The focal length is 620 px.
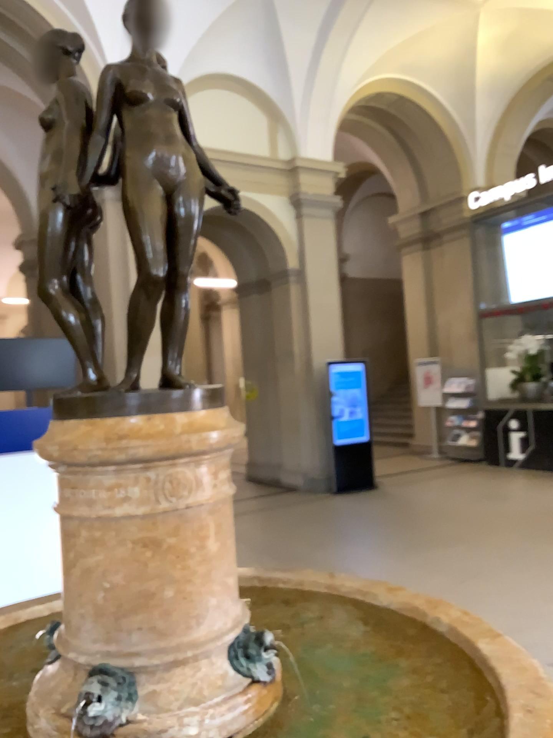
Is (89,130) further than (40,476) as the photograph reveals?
No

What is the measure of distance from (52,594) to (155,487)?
4.52 feet

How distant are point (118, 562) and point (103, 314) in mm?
624

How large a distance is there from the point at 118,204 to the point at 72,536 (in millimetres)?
799

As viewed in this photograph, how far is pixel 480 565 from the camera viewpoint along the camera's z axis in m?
4.73

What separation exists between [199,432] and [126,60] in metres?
0.95

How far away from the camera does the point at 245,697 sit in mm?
1450

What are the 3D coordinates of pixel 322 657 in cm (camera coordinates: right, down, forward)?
(14, 91, 194)

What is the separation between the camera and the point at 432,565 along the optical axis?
478cm

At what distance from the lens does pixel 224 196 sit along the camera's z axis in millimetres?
1732

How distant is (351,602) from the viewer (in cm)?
226

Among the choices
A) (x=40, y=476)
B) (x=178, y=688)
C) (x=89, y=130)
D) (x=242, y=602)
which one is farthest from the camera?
(x=40, y=476)

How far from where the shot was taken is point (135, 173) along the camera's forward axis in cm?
147

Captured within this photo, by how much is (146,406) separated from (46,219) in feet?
1.78

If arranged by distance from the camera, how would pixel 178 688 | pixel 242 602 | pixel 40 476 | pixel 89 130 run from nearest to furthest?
pixel 178 688 < pixel 89 130 < pixel 242 602 < pixel 40 476

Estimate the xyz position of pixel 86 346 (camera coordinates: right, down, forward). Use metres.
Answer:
(-0.49, -0.05, 1.58)

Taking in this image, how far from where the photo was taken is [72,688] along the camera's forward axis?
1.45 meters

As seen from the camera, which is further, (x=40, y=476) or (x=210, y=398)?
(x=40, y=476)

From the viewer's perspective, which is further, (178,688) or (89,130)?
(89,130)

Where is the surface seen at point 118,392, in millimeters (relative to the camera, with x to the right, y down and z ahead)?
(-380, 60, 1478)

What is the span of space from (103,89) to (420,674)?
1.79 metres

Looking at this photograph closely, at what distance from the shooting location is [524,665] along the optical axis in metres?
1.55

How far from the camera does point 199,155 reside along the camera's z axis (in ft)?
5.36
